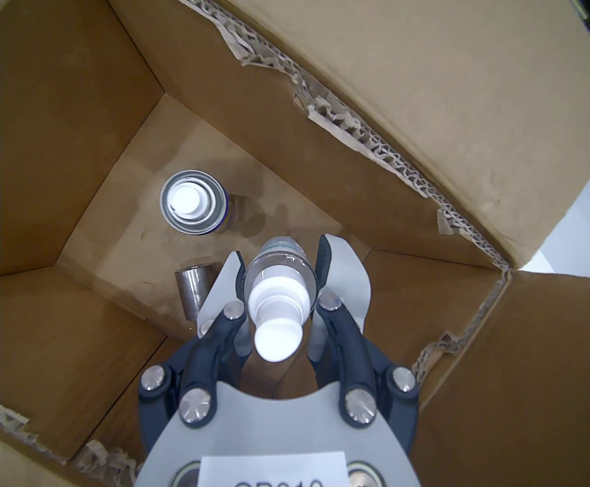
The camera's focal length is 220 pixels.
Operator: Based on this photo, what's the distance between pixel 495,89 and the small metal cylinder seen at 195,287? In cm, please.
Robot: 25.3 cm
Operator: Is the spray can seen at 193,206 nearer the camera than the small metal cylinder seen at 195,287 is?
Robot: yes
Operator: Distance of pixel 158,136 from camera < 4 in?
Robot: no
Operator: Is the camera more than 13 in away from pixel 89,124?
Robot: no
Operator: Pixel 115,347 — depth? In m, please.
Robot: 0.191 m
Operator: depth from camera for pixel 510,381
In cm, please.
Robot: 10.0 cm
